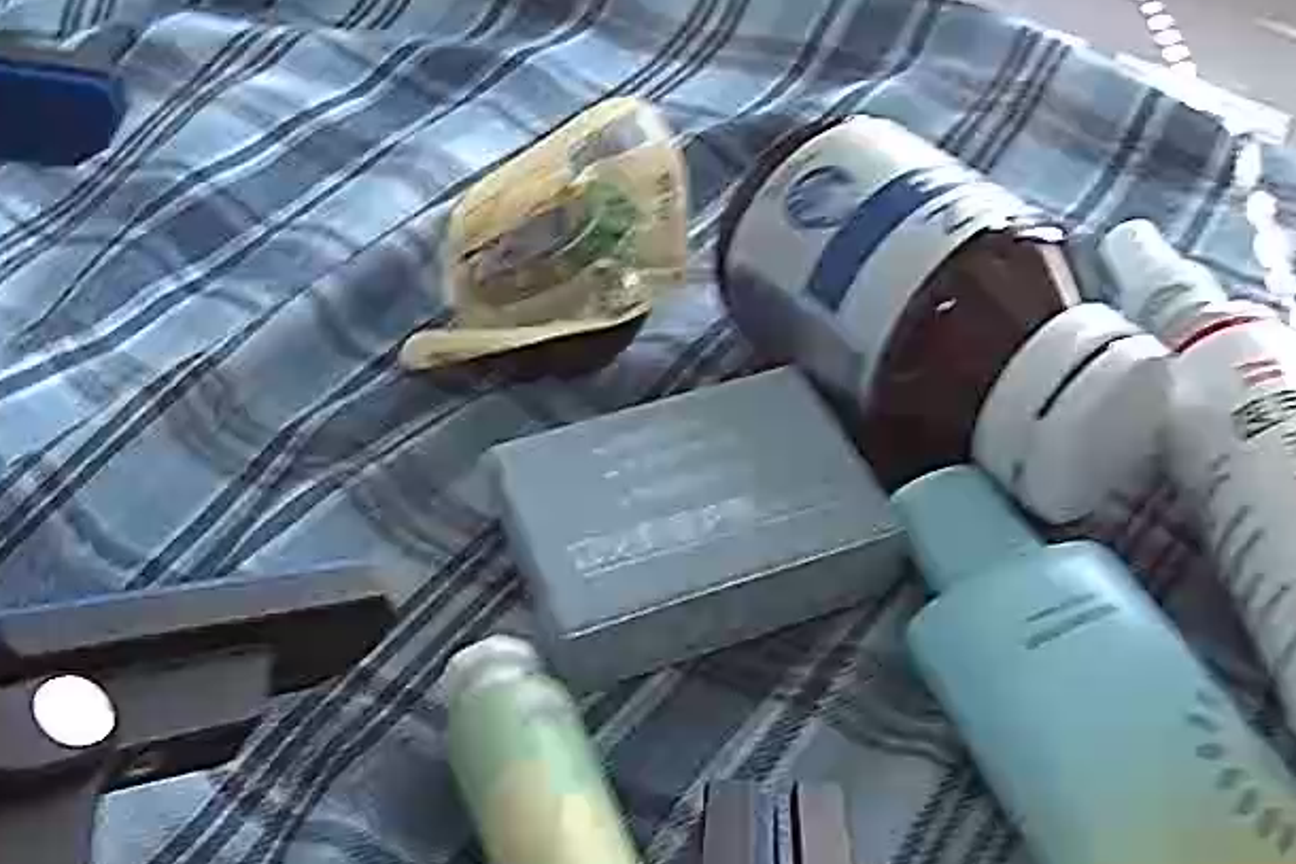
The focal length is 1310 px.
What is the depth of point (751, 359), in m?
0.283
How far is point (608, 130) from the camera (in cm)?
28.3
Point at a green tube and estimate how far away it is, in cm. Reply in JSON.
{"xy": [544, 826], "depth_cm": 17.8}
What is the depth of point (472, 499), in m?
0.249
